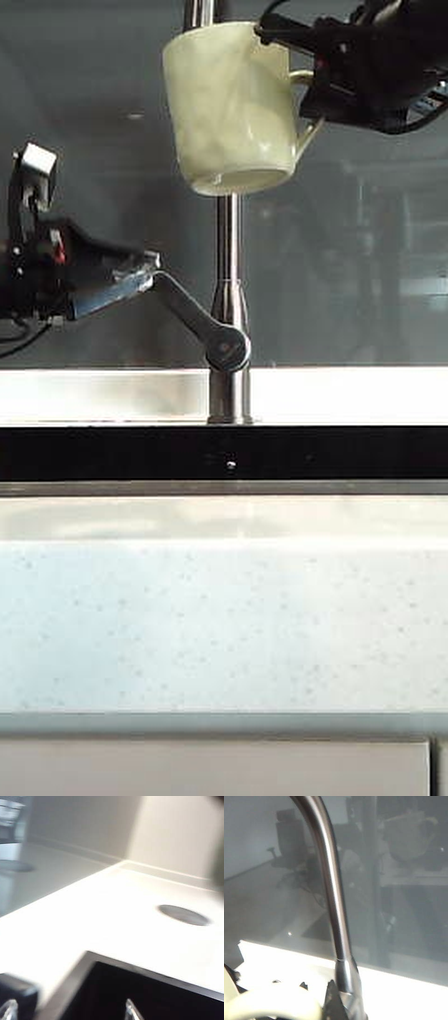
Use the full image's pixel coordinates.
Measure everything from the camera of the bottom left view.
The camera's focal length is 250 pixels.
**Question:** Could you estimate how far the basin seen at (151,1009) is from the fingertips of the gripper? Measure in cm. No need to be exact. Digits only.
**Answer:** 35

